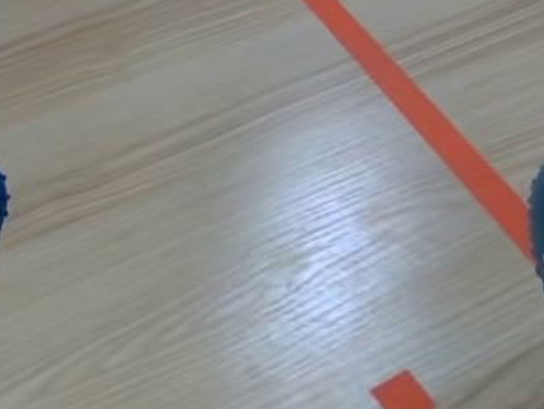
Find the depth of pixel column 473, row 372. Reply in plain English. Close to 31.6 cm.
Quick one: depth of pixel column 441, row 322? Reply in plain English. It's about 32.9 cm away.
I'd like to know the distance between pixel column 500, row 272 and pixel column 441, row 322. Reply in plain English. I'd say 4.0 cm.
